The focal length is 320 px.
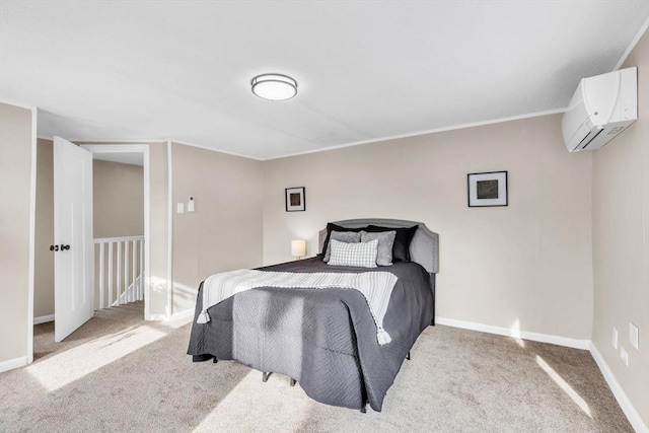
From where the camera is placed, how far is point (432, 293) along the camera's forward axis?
11.7 feet

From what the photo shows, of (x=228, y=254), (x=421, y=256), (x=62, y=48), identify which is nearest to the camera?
(x=62, y=48)

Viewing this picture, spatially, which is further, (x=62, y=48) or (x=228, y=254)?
(x=228, y=254)

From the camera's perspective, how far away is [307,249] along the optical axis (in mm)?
4652

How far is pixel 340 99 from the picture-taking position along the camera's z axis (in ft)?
8.84

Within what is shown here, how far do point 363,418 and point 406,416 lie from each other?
0.86ft

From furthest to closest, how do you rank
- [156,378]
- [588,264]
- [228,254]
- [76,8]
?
[228,254], [588,264], [156,378], [76,8]

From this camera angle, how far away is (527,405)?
2.03 meters

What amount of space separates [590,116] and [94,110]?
12.6 feet

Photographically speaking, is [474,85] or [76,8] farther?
[474,85]

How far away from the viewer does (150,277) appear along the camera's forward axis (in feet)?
12.6

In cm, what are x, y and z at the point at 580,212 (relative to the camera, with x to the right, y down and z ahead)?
(234, -4, 290)

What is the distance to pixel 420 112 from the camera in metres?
3.03

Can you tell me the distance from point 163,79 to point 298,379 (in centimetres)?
227

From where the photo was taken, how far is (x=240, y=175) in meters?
4.82

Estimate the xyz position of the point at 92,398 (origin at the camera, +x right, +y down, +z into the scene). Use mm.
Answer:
(-1574, 1233, 2154)

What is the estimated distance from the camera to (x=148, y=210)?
3.88m

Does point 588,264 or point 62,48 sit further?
point 588,264

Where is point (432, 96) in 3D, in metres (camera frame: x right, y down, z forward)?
(0.90, -1.00, 2.65)

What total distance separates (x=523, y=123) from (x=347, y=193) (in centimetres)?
212

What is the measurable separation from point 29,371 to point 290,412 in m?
2.23

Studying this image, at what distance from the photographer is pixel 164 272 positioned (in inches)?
152

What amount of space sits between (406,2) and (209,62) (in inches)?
48.3
